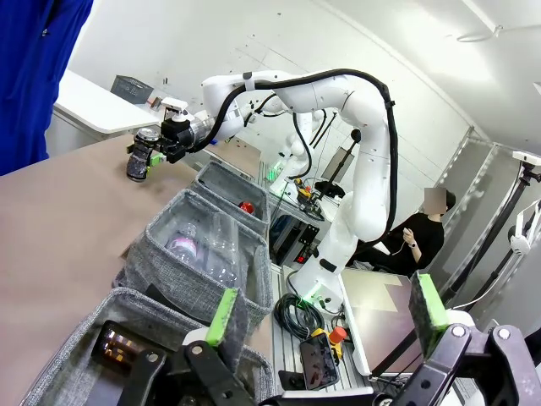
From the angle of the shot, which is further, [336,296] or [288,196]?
[288,196]

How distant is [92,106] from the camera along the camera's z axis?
3.520ft

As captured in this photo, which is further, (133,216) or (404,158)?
(404,158)

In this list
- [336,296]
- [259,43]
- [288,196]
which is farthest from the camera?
[259,43]

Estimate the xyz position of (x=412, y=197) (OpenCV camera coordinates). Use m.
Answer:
(1.658, -0.117, 3.331)

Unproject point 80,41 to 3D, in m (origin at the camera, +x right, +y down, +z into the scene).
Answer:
(-1.685, -1.470, 2.067)

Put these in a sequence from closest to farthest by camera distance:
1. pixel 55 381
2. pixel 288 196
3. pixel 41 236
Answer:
1. pixel 55 381
2. pixel 41 236
3. pixel 288 196

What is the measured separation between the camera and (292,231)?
2499mm

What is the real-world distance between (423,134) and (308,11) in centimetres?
182.3

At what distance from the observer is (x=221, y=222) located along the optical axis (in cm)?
63.9

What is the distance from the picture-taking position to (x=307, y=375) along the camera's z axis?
22.81 inches

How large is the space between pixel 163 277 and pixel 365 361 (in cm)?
61.9

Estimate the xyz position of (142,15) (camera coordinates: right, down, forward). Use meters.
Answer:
(-1.198, -1.795, 2.300)

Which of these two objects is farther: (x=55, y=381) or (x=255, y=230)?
(x=255, y=230)

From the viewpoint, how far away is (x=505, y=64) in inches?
63.28

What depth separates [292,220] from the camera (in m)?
2.450

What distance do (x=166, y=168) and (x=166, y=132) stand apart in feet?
0.684

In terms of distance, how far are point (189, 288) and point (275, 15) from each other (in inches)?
119.31

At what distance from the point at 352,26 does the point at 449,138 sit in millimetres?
1692

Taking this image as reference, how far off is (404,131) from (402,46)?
0.940 meters

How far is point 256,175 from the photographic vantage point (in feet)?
6.817

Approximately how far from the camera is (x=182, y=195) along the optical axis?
2.004ft

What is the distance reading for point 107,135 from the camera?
1.059 metres
